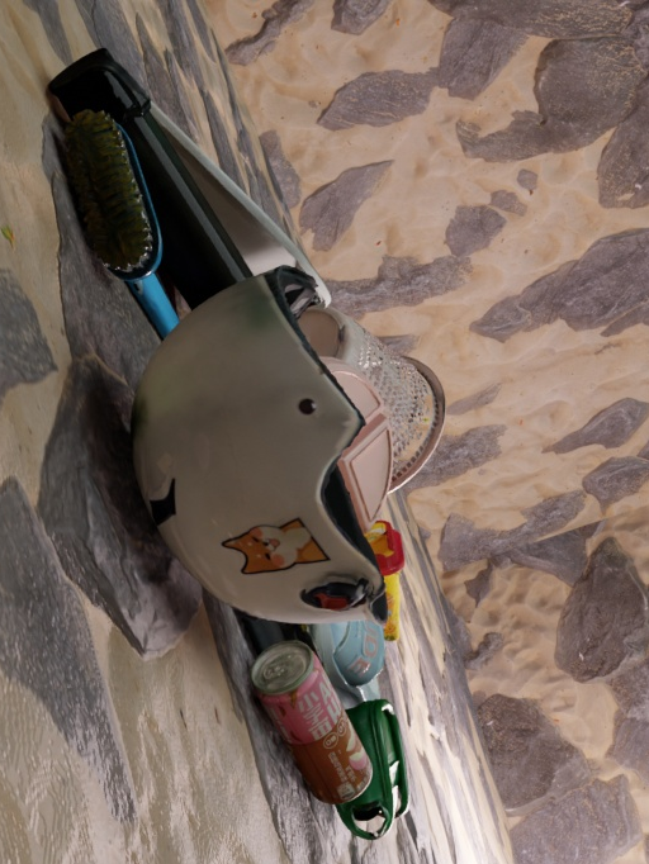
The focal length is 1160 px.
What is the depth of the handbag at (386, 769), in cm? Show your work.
Edge pixels: (382, 698), (368, 840)
Physical size parallel to the image plane ≈ 13.7 cm
Size in pixels = √((382 − 368)² + (840 − 698)²) = 143 px
Depth = focal length × physical size / size in pixels = 1160 × 13.7 / 143 = 111.1 cm
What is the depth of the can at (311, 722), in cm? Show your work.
Edge pixels: (272, 645), (350, 801)
Physical size parallel to the image plane ≈ 14.4 cm
Size in pixels = √((350 − 272)² + (801 − 645)²) = 174 px
Depth = focal length × physical size / size in pixels = 1160 × 14.4 / 174 = 96.0 cm
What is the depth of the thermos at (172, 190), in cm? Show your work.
Edge pixels: (76, 61), (220, 291)
Physical size parallel to the image plane ≈ 23.9 cm
Size in pixels = √((220 − 76)² + (291 − 61)²) = 271 px
Depth = focal length × physical size / size in pixels = 1160 × 23.9 / 271 = 102.3 cm
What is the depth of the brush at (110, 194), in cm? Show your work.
Edge pixels: (83, 110), (138, 277)
Physical size parallel to the image plane ≈ 14.3 cm
Size in pixels = √((138 − 83)² + (277 − 110)²) = 176 px
Depth = focal length × physical size / size in pixels = 1160 × 14.3 / 176 = 94.2 cm
